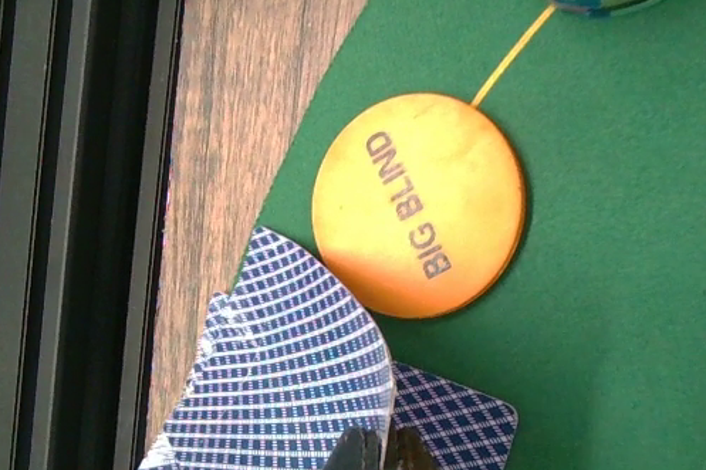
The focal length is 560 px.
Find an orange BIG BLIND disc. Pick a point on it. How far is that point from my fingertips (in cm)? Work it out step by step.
Where the fingertips would meet: at (380, 461), depth ≈ 9.5 cm
Orange BIG BLIND disc: at (419, 189), depth ≈ 11.9 cm
Ahead = object depth − fingertip depth = 11.9 − 9.5 = 2.4 cm
Right of the fingertips ≈ 0.9 cm
Down from the fingertips ≈ -5.0 cm
Total distance = √(ahead² + right² + down²) = √(2.4² + 0.9² + (-5.0)²) = 5.6 cm
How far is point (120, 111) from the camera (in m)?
0.176
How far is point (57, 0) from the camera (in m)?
0.180
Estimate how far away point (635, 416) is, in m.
0.104
